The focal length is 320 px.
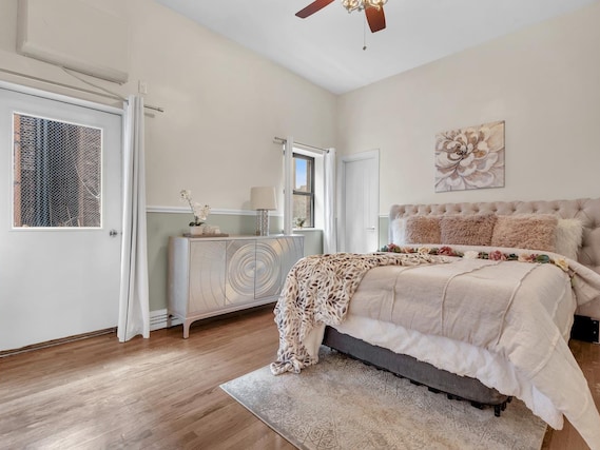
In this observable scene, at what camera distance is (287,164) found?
13.8 feet

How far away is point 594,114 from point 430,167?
1546 mm

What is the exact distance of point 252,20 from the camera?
10.7 feet

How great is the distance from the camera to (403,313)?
70.8 inches

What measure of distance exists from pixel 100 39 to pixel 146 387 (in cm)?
270

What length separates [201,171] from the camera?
11.1 feet

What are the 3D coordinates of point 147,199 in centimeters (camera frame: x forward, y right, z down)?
(298, -144, -24)

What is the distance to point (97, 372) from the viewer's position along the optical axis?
2.12m

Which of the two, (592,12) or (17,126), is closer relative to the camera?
(17,126)

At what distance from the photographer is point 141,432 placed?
1.53 metres

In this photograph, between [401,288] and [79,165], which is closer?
[401,288]

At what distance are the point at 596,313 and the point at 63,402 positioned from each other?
3.98 meters

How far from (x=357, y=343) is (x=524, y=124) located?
299 centimetres

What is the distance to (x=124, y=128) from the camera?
2.88 m

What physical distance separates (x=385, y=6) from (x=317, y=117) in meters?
1.90

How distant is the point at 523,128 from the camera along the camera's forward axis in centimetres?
341

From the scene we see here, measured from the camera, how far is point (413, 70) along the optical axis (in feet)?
13.9

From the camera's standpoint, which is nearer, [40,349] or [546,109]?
[40,349]

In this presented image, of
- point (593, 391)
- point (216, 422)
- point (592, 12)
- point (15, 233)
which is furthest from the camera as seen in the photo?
point (592, 12)

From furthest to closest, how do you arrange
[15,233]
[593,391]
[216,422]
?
[15,233] > [593,391] > [216,422]

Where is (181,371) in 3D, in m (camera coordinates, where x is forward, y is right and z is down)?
(2.16, -0.80, 1.00)

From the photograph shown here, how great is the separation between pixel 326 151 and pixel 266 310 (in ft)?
8.19

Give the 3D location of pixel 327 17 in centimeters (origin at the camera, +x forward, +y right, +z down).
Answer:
(319, 27, -208)
